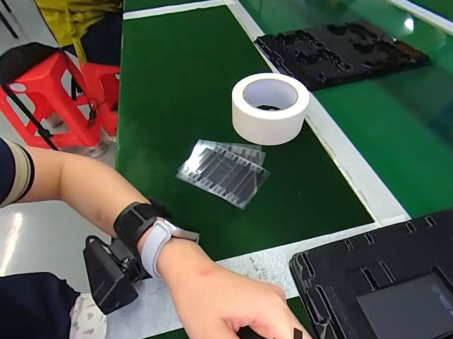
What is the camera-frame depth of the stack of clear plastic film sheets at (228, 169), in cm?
35.1
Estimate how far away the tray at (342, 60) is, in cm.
53.9
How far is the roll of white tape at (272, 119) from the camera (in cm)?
38.3
